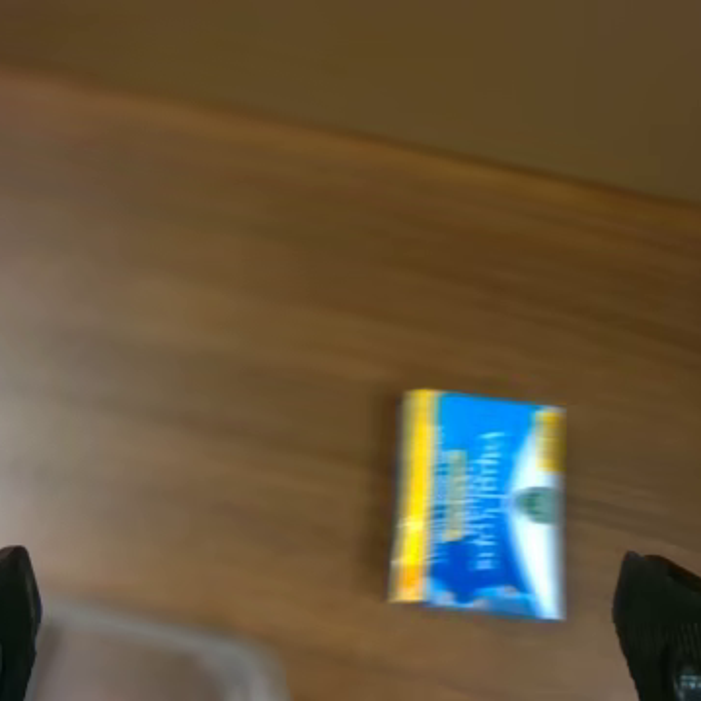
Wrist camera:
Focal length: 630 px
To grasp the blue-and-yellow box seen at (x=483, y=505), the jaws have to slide right.
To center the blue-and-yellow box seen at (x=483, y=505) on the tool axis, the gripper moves 0.073 meters right and 0.143 meters down.
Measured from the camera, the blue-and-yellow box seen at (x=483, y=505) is 0.333 meters away.
